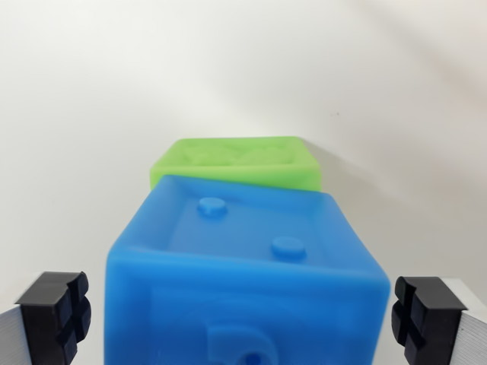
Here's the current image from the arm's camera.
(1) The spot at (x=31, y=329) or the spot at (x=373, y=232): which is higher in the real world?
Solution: the spot at (x=31, y=329)
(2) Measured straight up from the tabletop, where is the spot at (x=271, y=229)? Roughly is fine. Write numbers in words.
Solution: eight centimetres
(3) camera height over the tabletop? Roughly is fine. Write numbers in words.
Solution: seventeen centimetres
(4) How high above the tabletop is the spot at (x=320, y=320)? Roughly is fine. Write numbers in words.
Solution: ten centimetres
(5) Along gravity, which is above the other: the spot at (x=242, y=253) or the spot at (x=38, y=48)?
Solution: the spot at (x=242, y=253)
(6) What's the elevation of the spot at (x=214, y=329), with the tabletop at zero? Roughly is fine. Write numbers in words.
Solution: ten centimetres
